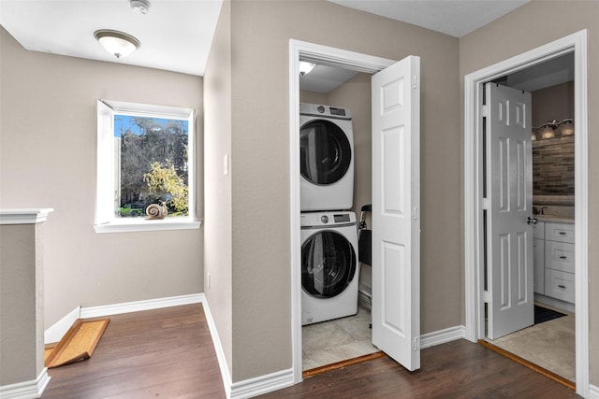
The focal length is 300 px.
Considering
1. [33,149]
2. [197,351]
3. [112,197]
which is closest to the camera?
[197,351]

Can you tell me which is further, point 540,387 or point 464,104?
point 464,104

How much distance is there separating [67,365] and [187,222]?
5.07 feet

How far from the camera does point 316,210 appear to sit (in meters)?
2.80

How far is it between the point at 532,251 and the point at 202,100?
3.62 meters

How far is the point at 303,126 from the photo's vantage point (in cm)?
274

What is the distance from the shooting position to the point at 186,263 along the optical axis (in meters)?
3.30

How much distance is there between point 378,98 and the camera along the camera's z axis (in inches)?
86.4

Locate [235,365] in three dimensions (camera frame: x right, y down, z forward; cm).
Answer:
(-38, 98, 175)

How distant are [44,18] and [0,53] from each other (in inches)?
33.3

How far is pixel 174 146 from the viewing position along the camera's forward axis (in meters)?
3.44

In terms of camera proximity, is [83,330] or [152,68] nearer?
[83,330]

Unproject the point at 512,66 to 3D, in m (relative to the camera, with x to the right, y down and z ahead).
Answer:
(1.53, -0.95, 2.12)

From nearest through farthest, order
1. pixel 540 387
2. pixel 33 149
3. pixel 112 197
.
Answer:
pixel 540 387, pixel 33 149, pixel 112 197

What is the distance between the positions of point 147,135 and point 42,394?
8.09 ft

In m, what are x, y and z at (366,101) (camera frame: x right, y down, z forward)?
(0.72, -1.05, 3.16)

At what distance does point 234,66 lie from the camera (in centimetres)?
174

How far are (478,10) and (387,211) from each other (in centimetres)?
158

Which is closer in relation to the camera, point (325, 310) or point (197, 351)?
point (197, 351)

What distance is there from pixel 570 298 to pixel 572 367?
124 cm

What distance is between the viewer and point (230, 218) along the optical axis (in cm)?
177

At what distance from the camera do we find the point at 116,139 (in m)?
3.23

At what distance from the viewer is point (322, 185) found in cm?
279
